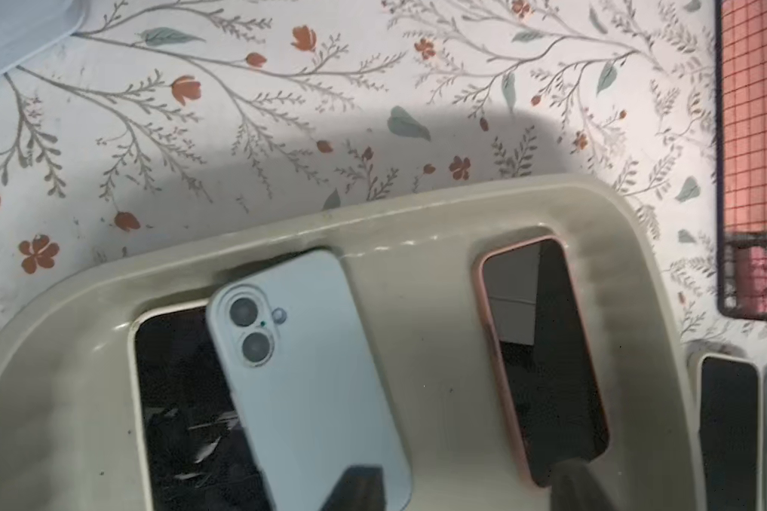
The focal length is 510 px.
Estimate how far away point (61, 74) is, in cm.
26.3
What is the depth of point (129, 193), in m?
0.27
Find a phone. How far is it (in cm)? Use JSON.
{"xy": [286, 327], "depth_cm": 27.1}
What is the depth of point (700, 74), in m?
0.46
